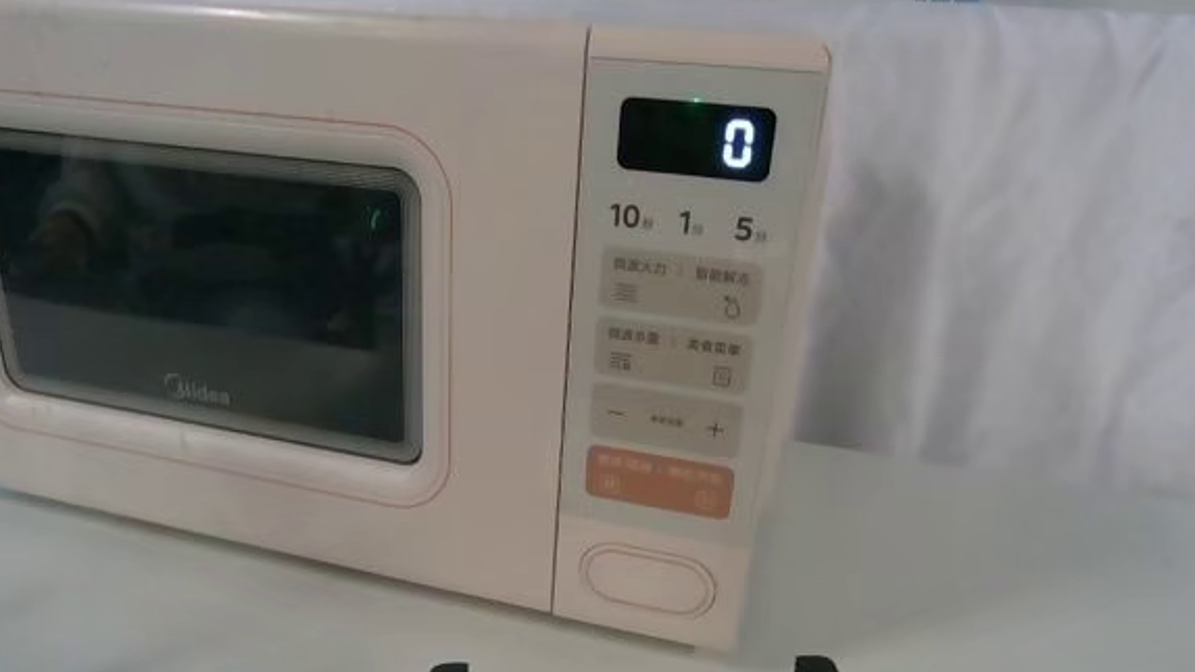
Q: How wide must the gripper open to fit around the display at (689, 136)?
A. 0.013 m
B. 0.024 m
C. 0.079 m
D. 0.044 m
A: B
